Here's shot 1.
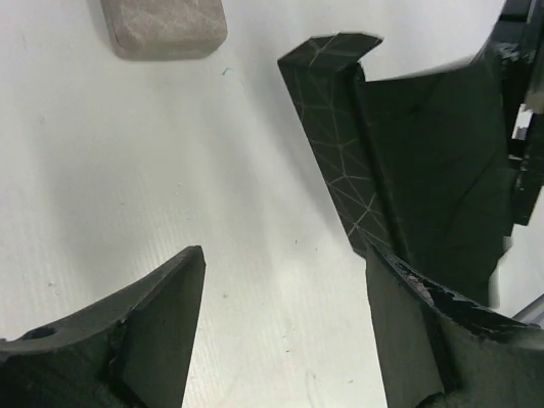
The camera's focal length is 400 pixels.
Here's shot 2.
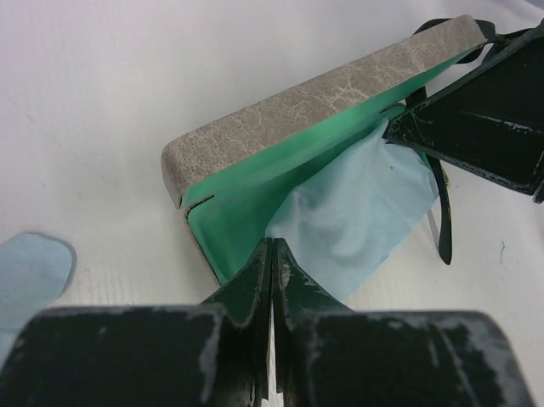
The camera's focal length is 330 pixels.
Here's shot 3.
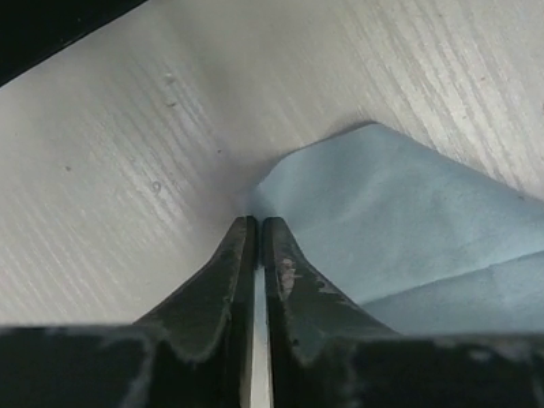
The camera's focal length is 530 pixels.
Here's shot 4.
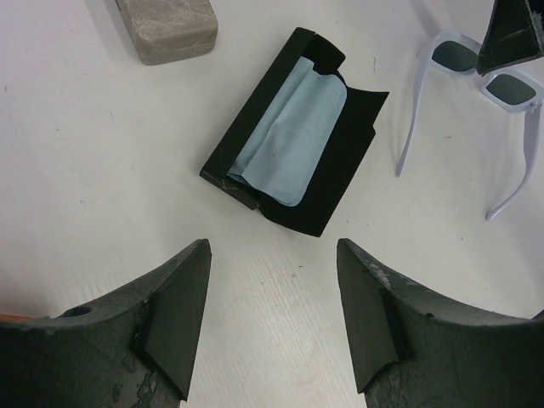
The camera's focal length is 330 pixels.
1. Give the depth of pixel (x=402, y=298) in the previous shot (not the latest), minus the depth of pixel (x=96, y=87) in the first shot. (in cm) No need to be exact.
-8 cm
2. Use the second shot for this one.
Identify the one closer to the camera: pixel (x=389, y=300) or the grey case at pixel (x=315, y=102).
the grey case at pixel (x=315, y=102)
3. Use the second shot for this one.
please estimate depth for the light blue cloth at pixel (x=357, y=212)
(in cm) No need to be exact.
18 cm
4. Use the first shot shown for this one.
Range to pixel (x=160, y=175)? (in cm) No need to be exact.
26 cm
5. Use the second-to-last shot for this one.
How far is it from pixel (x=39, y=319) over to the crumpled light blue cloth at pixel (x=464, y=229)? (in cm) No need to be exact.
13 cm
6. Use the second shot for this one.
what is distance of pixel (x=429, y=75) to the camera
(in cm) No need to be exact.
16 cm
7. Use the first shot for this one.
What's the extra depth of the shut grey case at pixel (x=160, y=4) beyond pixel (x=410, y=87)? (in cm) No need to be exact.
7 cm
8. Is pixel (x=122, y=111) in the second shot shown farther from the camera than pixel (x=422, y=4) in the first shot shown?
no
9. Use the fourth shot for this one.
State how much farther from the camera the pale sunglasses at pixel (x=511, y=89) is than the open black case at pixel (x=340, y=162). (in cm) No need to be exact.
9 cm
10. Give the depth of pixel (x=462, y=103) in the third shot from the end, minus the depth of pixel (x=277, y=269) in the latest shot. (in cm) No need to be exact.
-11 cm
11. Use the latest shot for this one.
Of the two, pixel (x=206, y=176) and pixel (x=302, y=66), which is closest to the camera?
pixel (x=206, y=176)
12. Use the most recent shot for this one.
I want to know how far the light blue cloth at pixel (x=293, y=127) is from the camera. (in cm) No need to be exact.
29 cm
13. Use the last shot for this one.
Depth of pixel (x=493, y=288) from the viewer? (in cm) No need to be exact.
33 cm
